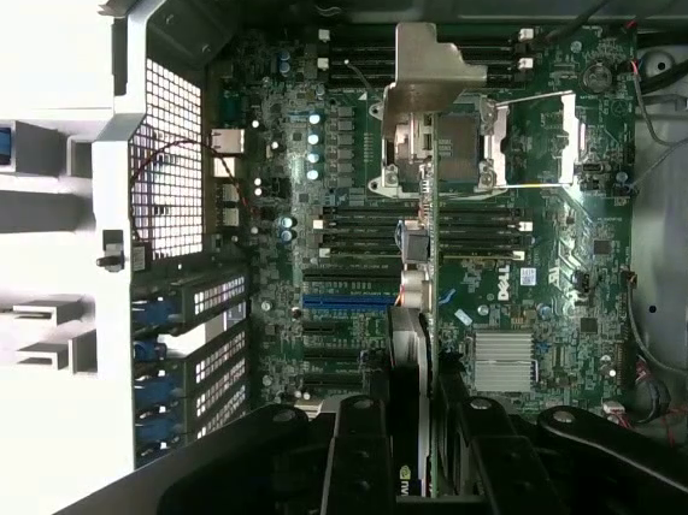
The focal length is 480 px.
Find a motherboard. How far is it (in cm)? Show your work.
Pixel: (531, 151)
Edges: (217, 221), (630, 221)
Span in pixels = 630 − 217 = 413 px
Physical span ≈ 30.3 cm
Distance = focal length × physical span ÷ span in pixels = 480 × 30.3 ÷ 413 = 35.2 cm
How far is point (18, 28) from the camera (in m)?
0.387
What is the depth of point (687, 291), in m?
0.360
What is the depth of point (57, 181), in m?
0.382
